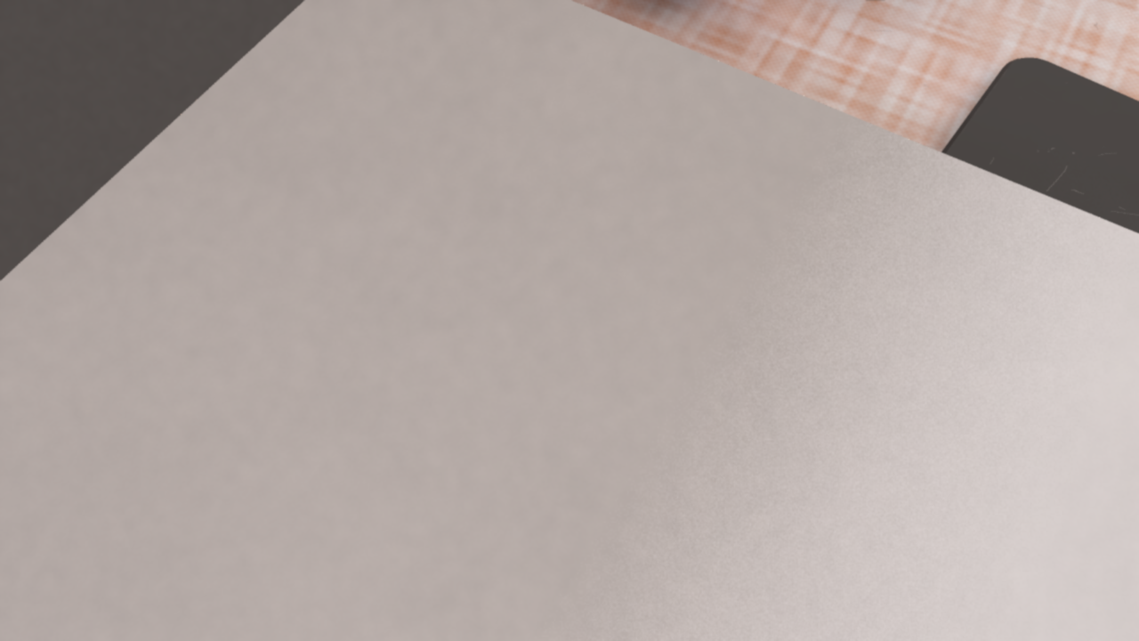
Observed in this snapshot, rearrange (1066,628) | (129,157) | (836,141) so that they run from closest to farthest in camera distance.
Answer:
(1066,628)
(836,141)
(129,157)

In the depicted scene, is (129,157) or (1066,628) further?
(129,157)

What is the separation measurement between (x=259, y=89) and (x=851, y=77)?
0.181 meters

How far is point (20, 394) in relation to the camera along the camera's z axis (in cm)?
22.5

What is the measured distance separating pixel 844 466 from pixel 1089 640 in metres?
0.053

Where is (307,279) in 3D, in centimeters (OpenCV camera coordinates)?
(-5.9, -0.9, 24.0)

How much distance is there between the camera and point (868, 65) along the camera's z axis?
34.1 centimetres

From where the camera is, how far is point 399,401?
0.732ft

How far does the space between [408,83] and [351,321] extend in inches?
2.83

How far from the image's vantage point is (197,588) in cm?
20.2

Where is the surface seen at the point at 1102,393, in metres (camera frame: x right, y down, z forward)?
(0.110, 0.015, 0.222)

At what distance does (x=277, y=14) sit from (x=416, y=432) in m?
0.476

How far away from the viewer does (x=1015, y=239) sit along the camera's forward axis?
243 mm

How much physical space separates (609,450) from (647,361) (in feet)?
0.073

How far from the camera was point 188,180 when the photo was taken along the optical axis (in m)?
0.256

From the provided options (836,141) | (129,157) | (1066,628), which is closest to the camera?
(1066,628)

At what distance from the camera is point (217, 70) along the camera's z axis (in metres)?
0.601

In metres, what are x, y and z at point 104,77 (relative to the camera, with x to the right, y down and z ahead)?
(-0.230, -0.120, 0.530)

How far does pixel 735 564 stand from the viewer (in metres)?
0.203

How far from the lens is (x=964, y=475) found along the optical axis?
0.212 metres

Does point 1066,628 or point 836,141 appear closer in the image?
point 1066,628

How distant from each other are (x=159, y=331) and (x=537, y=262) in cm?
8.4
